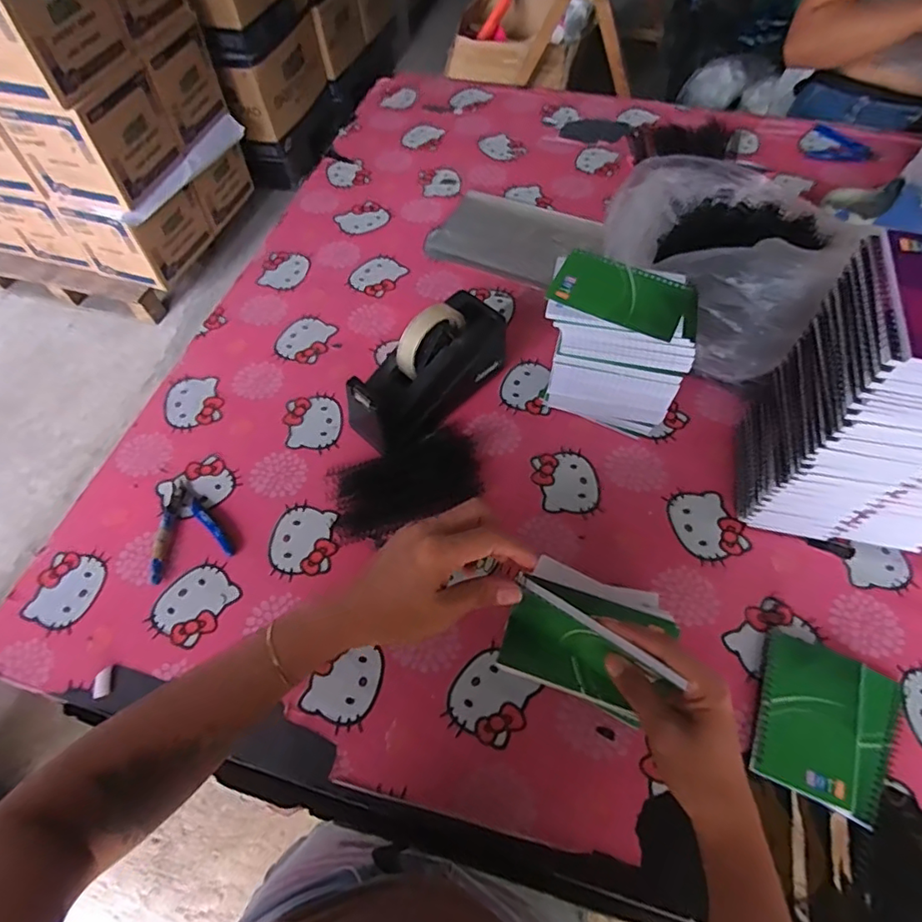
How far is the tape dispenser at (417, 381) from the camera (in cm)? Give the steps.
Endpoints: (358, 435), (496, 310)
Real span ≈ 22.0 cm
Span in pixels = √((496 − 358)² + (435 − 310)²) = 186 px
Focal length ≈ 560 px
Depth = focal length × real span ÷ span in pixels = 560 × 22.0 ÷ 186 = 66.2 cm
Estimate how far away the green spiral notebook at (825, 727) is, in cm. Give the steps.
Endpoints: (838, 652), (802, 795)
Real span ≈ 13.1 cm
Span in pixels = √((838 − 802)² + (795 − 652)²) = 147 px
Depth = focal length × real span ÷ span in pixels = 560 × 13.1 ÷ 147 = 49.9 cm
